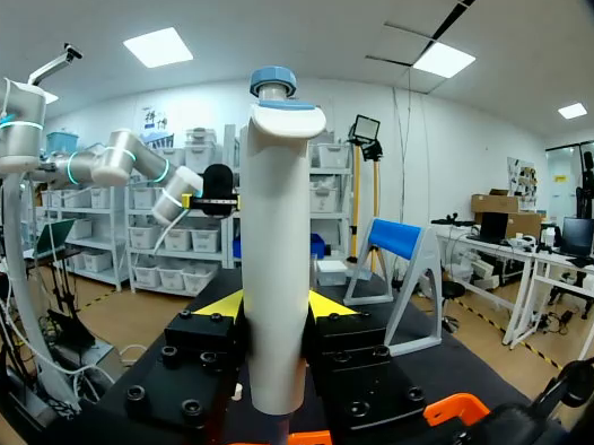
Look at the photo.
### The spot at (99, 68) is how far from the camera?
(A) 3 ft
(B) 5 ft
B

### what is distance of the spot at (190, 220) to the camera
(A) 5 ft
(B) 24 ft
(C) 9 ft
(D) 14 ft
C

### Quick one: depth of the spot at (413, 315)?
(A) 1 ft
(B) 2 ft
B

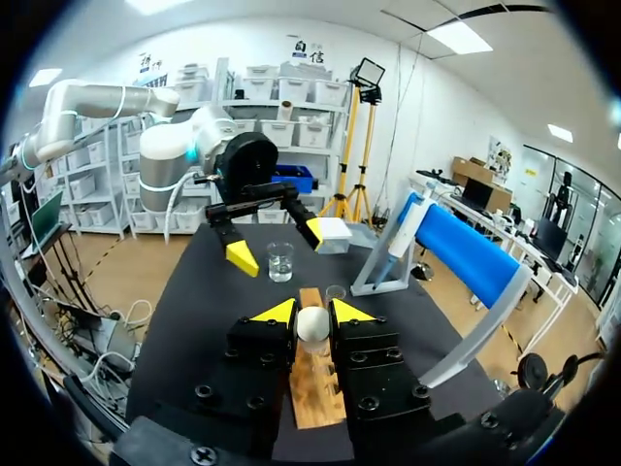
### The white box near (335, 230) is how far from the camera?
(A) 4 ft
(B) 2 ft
B

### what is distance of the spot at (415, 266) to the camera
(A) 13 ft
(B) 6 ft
B

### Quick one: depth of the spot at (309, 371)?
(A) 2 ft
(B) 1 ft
B

